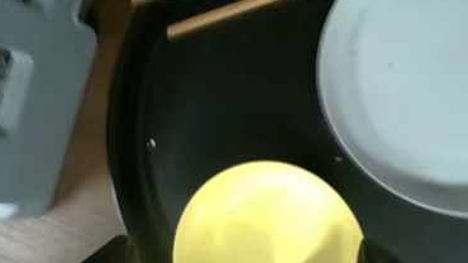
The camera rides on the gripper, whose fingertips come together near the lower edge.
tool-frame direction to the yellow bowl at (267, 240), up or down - down
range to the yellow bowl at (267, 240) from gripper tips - 0.198 m
